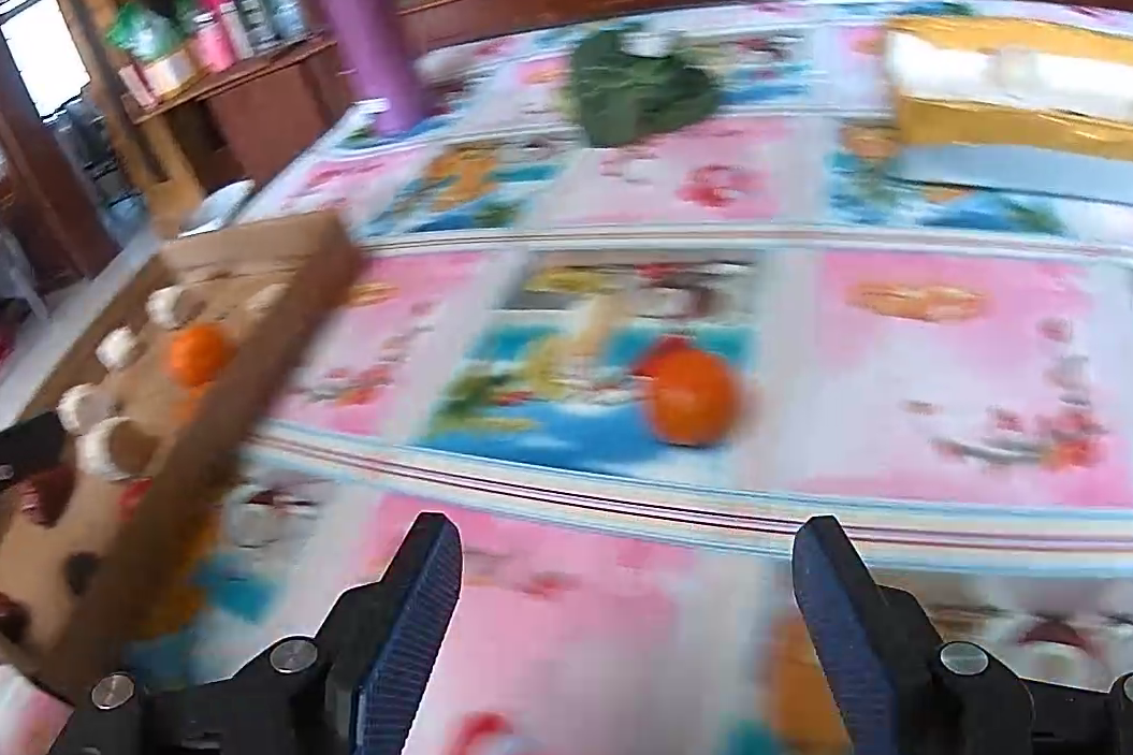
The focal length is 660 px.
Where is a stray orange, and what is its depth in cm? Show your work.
Pixel: (690, 383)
Opposite edges: (691, 345), (691, 446)
Span in pixels = 446 − 345 = 101 px
Real span ≈ 3.4 cm
Distance = focal length × real span ÷ span in pixels = 660 × 3.4 ÷ 101 = 22.2 cm
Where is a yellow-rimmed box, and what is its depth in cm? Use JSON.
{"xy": [970, 132], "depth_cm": 27.0}
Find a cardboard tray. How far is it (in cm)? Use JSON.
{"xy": [189, 447], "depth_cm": 24.1}
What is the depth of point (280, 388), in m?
0.304
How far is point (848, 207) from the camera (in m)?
0.305
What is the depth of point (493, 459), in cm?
24.0
